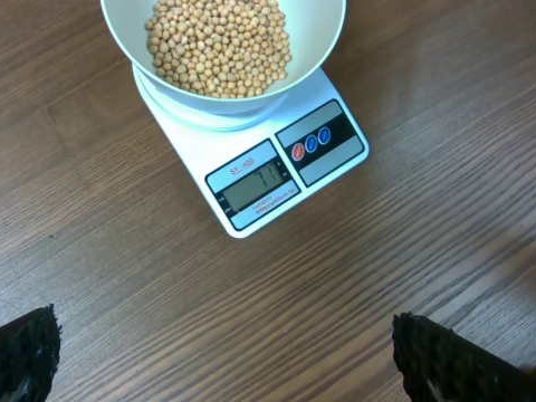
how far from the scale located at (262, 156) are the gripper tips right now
23.2cm.

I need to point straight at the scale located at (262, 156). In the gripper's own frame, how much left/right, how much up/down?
Right 2.4cm; down 3.1cm.

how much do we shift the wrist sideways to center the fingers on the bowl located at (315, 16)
Right 6.2cm.

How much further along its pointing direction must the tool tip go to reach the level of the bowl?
24.4cm.

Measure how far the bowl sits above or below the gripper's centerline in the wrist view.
Up 7.8cm.

